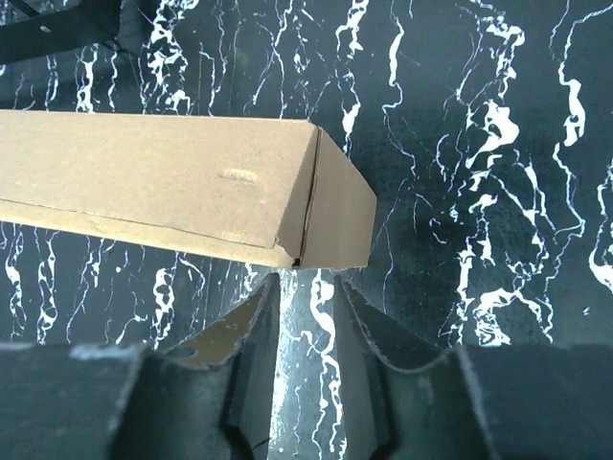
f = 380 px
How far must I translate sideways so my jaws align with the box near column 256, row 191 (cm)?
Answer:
1.9cm to the left.
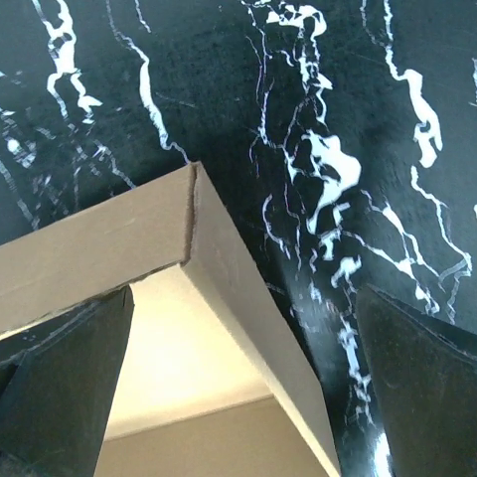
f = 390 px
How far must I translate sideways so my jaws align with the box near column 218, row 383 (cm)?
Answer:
1.8cm to the left.
